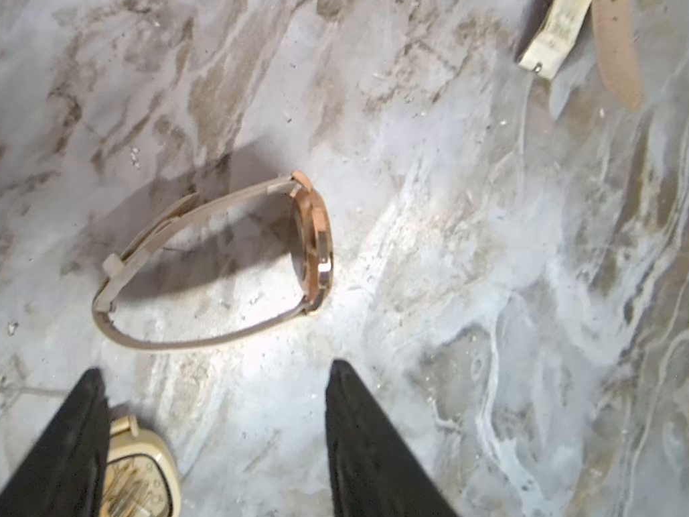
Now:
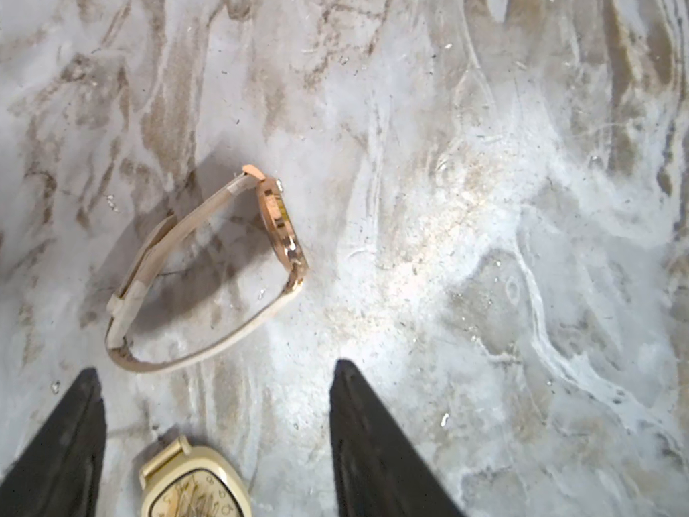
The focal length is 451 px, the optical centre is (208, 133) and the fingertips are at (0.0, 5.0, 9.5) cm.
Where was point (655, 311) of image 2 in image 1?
[581, 420]
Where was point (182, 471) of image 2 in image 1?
[125, 452]
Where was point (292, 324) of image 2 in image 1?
[274, 338]
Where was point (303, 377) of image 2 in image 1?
[267, 390]
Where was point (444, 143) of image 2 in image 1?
[468, 213]
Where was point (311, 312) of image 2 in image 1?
[295, 331]
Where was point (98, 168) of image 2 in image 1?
[131, 115]
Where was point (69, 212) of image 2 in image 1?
[85, 150]
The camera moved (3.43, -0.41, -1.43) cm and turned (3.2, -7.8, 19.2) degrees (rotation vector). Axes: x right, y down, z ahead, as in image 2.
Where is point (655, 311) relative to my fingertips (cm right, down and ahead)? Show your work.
Same point in image 1: (581, 420)
Lens distortion: small
With the camera's turn undone = (581, 420) rotated by (-3.2, 7.8, -19.2) degrees = (812, 326)
Disparity in x = 812 - 655 = 157 px
Pixels from centre = 812 - 208 = 604 px
Depth = (focal length × move right - pixels from centre × move ahead) / disparity = (451 × 3.43 - 604 × (-1.43)) / 157 = (1546.93 - (-863.72)) / 157 = 2410.65 / 157 = 15.4 cm
Right of the camera ≈ 15.3 cm
Down from the camera ≈ 5.7 cm
From the fingertips = (right, down, depth) - fingertips = (15.3, 5.7, 15.4) - (0.0, 5.0, 9.5) = (15.3, 0.7, 5.9) cm
Would the fingertips close on that exact spot? no
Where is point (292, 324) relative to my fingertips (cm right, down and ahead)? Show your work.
Same point in image 1: (274, 338)
Lens distortion: small
With the camera's turn undone = (274, 338) rotated by (-3.2, 7.8, -19.2) degrees = (413, 332)
Disparity in x = 413 - 292 = 121 px
Pixels from centre = 413 - 208 = 205 px
Depth = (focal length × move right - pixels from centre × move ahead) / disparity = (451 × 3.43 - 205 × (-1.43)) / 121 = (1546.93 - (-293.15)) / 121 = 1840.08 / 121 = 15.2 cm
Right of the camera ≈ 2.8 cm
Down from the camera ≈ 6.0 cm
From the fingertips = (right, down, depth) - fingertips = (2.8, 6.0, 15.2) - (0.0, 5.0, 9.5) = (2.8, 1.0, 5.7) cm
Would the fingertips close on that exact spot? no
